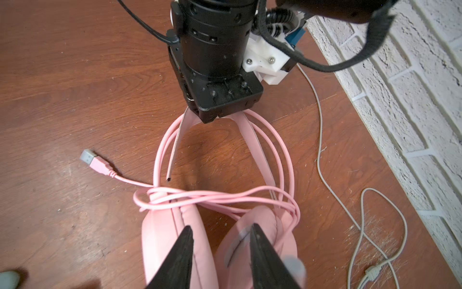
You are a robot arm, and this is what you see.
Aligning with the earcups at <162, 238>. Lateral correction? Vertical correction (cm)? Leave out the unit. Use signs: + is left and down.
Answer:
+4.5, +3.3
Is the USB plug at <96, 164> less than 50 centimeters from where the fingers end?
Answer:
Yes
Along the gripper's pointing direction, how far is the fingertip plane from the earcups at <162, 238> (cm)? Leave out the unit.
Answer:
2.0
